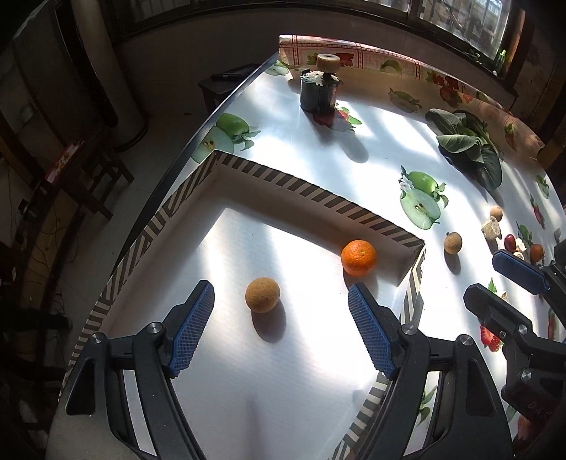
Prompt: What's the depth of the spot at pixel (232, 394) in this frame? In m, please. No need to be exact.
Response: About 0.14m from the camera.

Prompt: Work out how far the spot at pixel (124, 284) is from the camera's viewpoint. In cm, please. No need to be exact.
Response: Maybe 15cm.

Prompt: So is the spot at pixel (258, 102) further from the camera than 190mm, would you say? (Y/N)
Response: Y

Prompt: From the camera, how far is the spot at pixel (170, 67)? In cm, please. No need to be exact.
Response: Looks like 106cm.

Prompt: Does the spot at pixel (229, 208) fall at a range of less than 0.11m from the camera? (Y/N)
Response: N

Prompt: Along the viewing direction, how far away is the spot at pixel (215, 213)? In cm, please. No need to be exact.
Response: Maybe 21cm.

